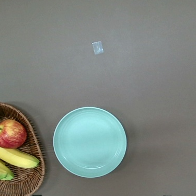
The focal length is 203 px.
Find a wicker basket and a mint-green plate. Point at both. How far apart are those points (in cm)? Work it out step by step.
Wicker basket: pixel (15, 186), depth: about 58.1 cm
Mint-green plate: pixel (90, 142), depth: about 56.5 cm
Difference in the image plane: about 25.4 cm
Depth difference = 58.1 - 56.5 = 1.6 cm
Straight-line distance = sqrt(difference in the image plane^2 + depth difference^2) = sqrt(25.4^2 + 1.6^2) = 25.5 cm
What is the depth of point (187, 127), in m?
0.56
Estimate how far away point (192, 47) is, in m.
0.52
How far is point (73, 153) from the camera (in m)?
0.57
